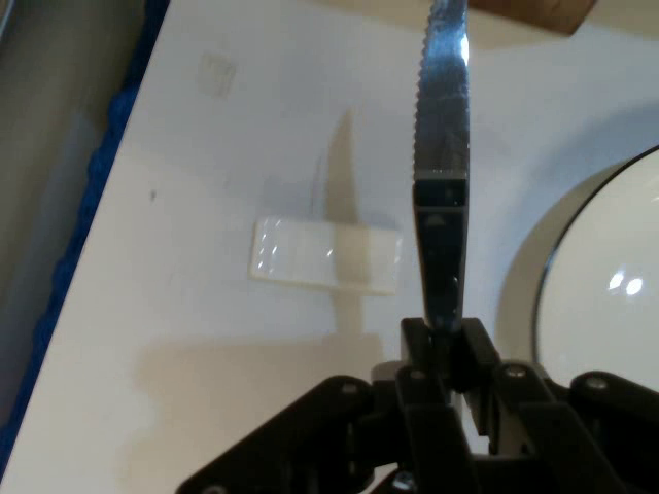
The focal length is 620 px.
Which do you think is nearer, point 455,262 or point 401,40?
point 455,262

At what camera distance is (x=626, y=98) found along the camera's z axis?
0.308 meters

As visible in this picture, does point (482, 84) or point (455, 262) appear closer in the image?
point (455, 262)

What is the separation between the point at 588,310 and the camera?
295 millimetres

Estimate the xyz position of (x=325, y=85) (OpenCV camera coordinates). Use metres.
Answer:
(-0.002, -0.084, 0.325)

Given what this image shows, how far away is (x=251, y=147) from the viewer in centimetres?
32.5

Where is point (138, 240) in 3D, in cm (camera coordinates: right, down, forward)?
(-10.0, -0.3, 32.6)

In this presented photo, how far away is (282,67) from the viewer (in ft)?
1.078

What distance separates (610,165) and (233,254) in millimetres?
192

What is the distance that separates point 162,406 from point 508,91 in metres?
0.235

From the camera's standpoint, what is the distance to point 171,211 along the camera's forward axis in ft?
1.068

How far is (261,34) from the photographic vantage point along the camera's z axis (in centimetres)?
33.2

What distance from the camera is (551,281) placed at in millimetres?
295

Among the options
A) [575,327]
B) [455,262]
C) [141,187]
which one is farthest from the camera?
[141,187]

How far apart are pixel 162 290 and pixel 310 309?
77 millimetres

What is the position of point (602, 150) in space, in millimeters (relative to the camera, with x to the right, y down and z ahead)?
(133, -47, 307)

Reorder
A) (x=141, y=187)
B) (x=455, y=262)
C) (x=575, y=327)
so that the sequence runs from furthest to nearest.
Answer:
(x=141, y=187) → (x=575, y=327) → (x=455, y=262)

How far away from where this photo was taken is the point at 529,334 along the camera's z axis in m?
0.300

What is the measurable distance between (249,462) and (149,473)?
22.9cm

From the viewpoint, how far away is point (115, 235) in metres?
0.327

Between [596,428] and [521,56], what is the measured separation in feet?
0.762

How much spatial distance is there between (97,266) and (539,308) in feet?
0.731
